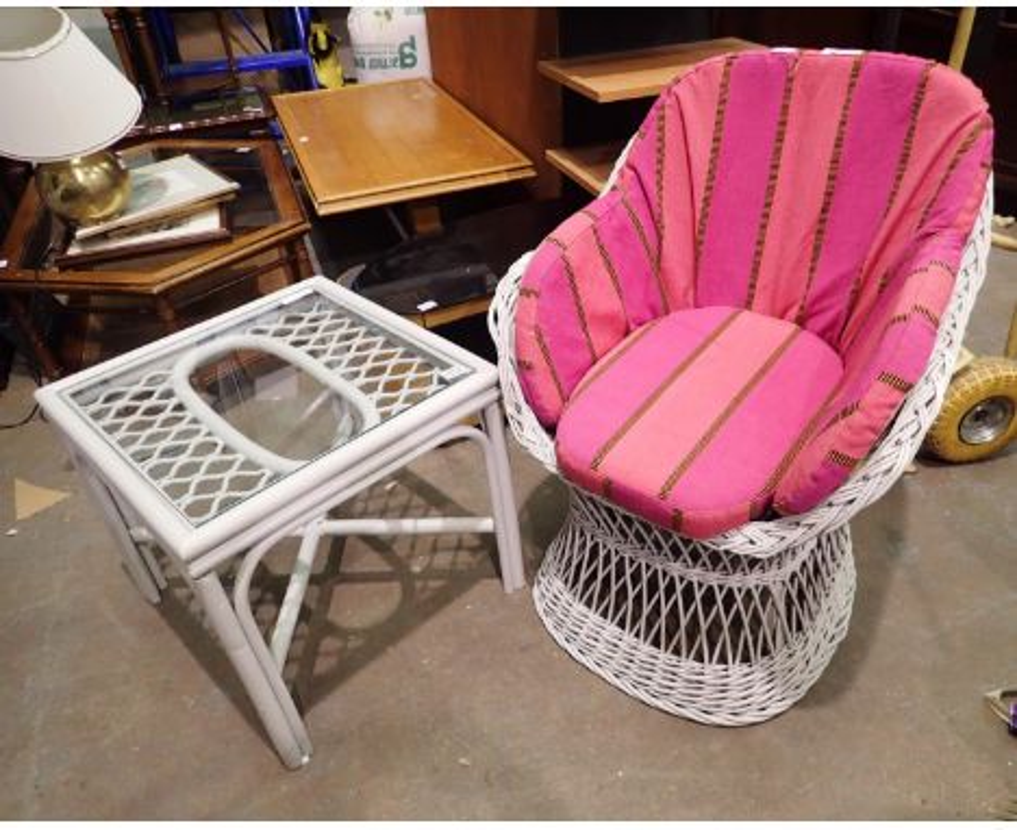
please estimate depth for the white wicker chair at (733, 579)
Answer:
approx. 1343 mm
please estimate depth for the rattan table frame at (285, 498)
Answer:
approx. 1226 mm
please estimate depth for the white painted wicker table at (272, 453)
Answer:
approx. 1326 mm
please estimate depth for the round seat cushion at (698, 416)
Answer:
approx. 1354 mm
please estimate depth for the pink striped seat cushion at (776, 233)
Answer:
approx. 1506 mm
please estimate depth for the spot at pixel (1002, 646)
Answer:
approx. 1491 mm
